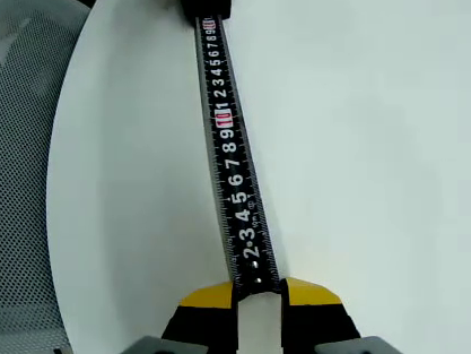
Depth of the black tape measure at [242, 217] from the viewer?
12.3 centimetres
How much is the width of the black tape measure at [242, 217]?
2.3 centimetres
